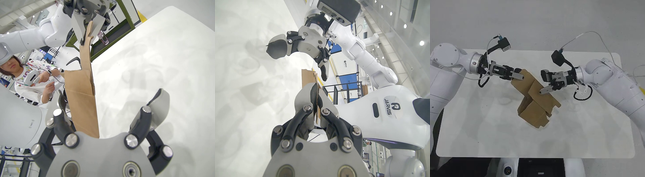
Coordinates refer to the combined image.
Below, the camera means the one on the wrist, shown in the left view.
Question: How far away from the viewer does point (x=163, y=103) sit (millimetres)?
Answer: Close to 78 mm.

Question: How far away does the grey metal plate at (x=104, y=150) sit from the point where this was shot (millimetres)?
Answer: Its depth is about 51 mm.

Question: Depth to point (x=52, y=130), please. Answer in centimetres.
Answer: Maybe 7.0 cm.

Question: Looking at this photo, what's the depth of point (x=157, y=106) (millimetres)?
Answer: 76 mm or so.

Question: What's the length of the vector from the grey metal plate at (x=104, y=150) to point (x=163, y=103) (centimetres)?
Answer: That's roughly 7.0 cm.

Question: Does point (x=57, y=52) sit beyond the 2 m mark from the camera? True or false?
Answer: true

